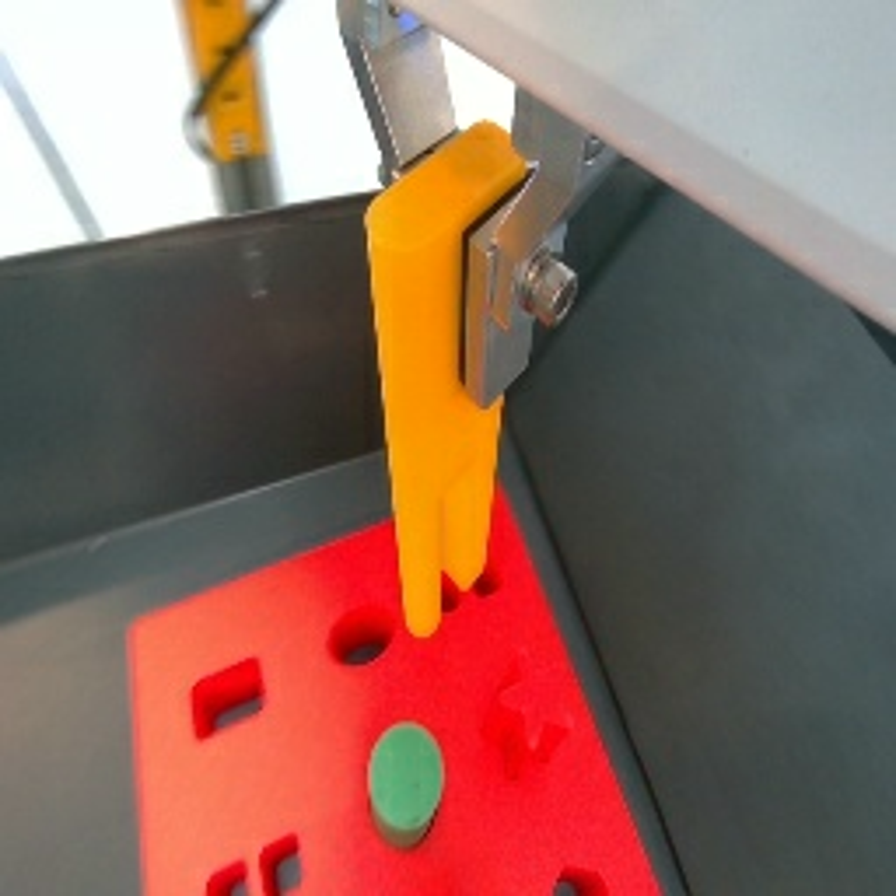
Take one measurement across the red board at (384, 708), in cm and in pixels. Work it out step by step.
Actual size ≈ 24.0 cm
Edges: (134, 722), (581, 697)
Apparent size = sqrt((581 - 134)^2 + (722 - 697)^2) = 448 px
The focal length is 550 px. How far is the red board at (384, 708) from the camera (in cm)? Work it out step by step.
Depth = focal length * actual size / apparent size = 550 * 24.0 / 448 = 29.5 cm
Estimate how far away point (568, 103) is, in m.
0.076
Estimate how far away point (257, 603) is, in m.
0.313
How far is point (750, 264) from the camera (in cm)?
33.9
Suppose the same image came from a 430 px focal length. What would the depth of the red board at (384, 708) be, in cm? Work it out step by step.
Depth = focal length * actual size / apparent size = 430 * 24.0 / 448 = 23.0 cm
